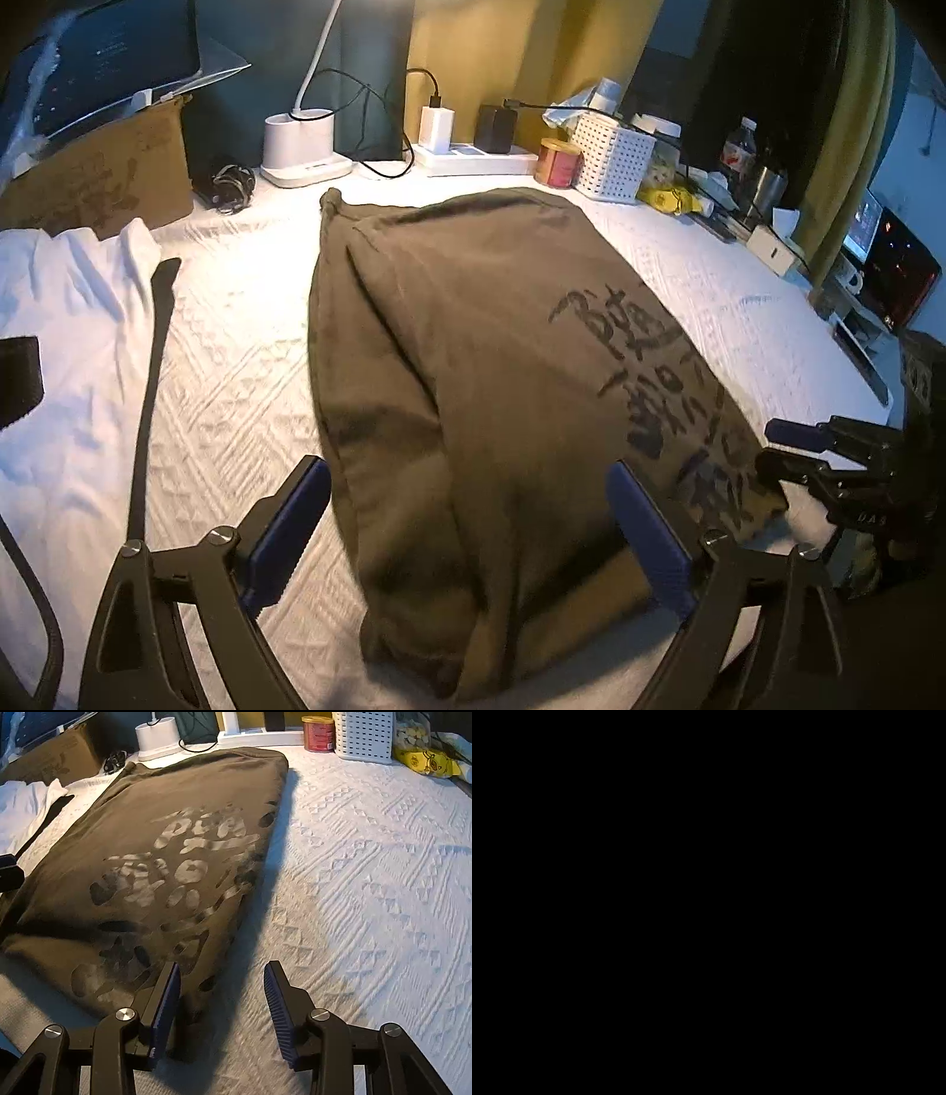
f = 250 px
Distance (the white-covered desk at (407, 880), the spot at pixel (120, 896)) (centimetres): 21.9
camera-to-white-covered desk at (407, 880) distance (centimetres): 16.3
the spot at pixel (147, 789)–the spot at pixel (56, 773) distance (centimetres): 32.7
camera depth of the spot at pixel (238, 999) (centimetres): 13.0
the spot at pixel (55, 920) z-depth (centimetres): 16.2
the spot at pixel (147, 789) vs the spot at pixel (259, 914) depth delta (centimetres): 12.3
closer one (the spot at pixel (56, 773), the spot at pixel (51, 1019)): spot at pixel (51, 1019)
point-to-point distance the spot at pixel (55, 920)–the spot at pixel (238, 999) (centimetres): 15.3
